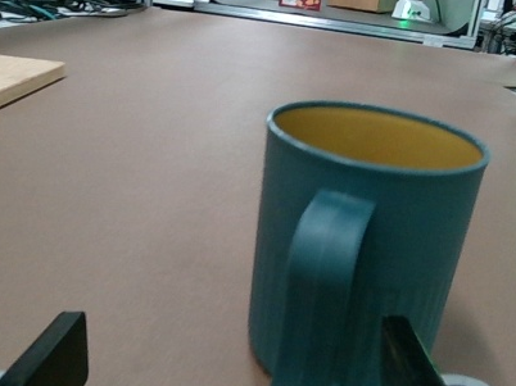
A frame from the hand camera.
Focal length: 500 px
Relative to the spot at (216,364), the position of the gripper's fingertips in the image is higher.
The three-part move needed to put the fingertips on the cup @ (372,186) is 4.1 cm right, 4.9 cm up and 1.4 cm back.
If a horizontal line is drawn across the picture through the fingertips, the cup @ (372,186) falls above it.
